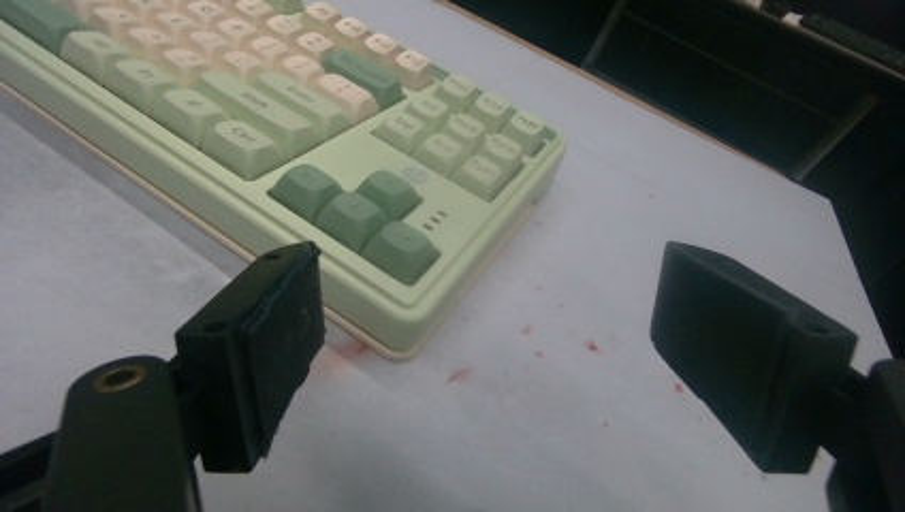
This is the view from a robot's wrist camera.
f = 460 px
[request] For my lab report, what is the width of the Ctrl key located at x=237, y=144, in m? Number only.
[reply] 0.021
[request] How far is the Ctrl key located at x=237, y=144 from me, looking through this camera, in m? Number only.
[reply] 0.151
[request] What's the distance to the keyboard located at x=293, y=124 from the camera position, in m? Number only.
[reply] 0.166
